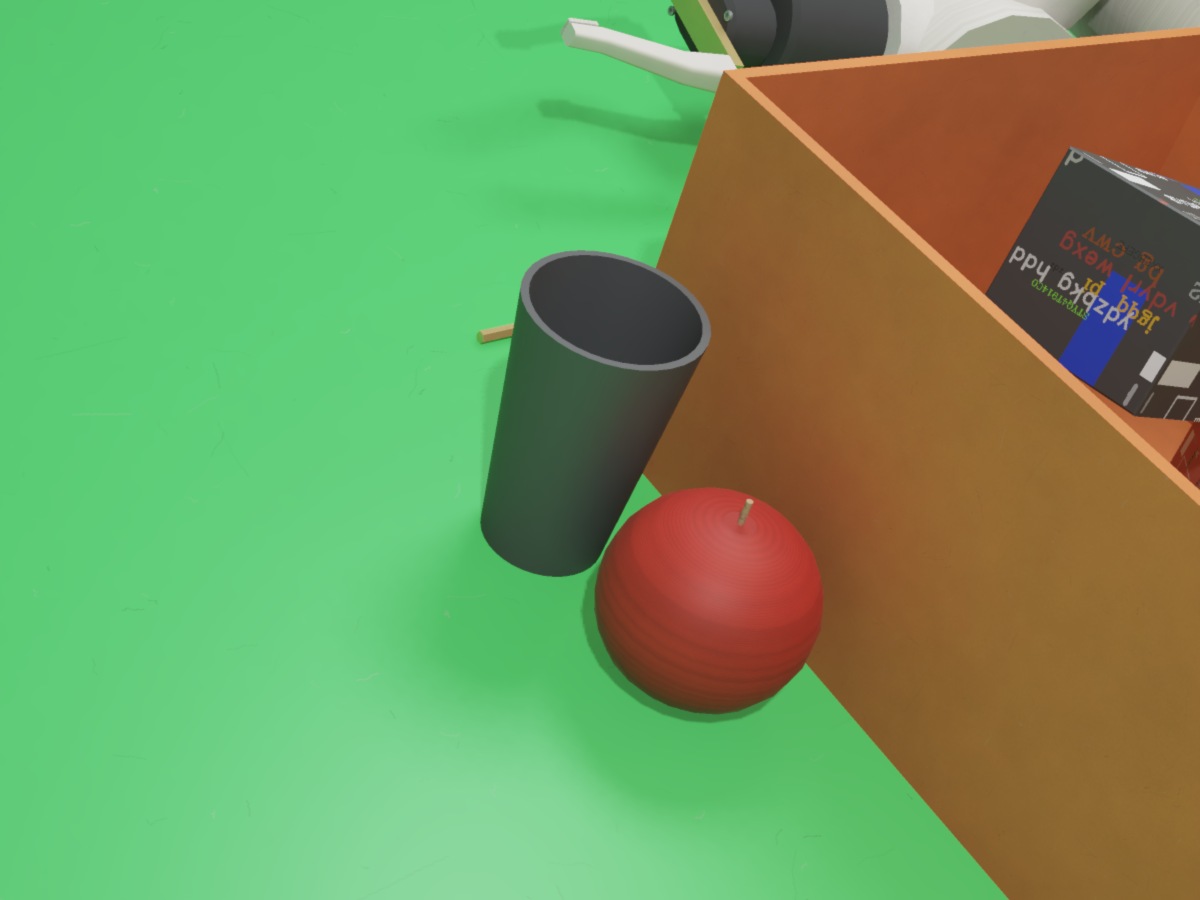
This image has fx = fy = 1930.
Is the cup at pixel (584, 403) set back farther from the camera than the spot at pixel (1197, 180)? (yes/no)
no
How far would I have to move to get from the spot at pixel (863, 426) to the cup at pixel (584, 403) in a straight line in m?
0.099
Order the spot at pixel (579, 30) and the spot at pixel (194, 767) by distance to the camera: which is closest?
spot at pixel (194, 767)
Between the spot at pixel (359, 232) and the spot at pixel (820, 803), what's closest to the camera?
spot at pixel (820, 803)
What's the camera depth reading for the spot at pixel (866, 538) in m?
0.684
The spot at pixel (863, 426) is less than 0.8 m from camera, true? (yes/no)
yes
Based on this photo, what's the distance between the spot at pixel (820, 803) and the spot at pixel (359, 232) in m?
0.347
